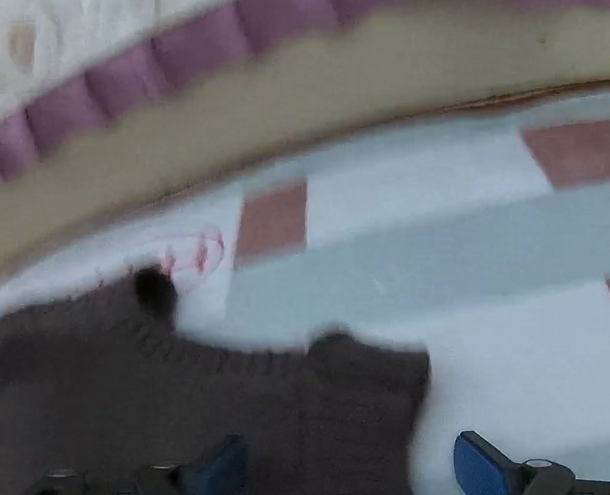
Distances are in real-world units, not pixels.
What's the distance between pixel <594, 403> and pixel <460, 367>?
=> 2.2 in
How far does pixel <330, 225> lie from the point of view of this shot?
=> 10.5 in
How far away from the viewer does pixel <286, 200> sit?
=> 11.8 in
